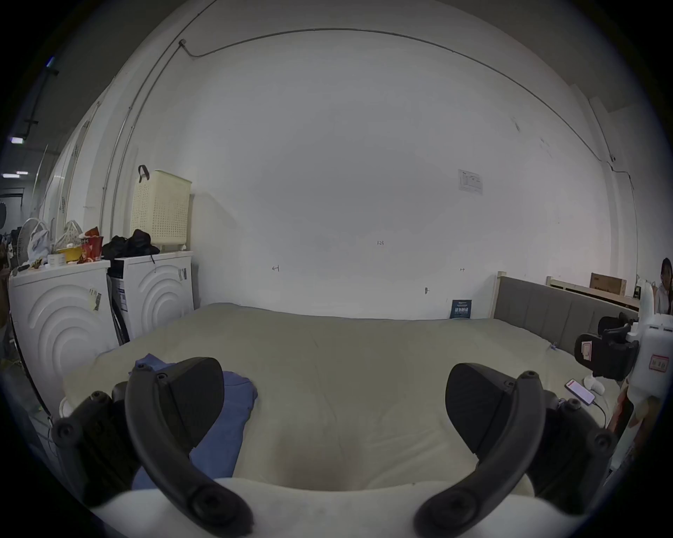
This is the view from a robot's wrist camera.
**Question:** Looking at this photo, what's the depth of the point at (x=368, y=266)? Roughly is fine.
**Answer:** 1.21 m.

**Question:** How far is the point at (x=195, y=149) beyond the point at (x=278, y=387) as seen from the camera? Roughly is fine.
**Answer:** 0.63 m.

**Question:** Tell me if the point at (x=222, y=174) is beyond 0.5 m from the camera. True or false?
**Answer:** True.

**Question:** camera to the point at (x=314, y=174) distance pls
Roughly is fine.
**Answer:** 1.16 m.

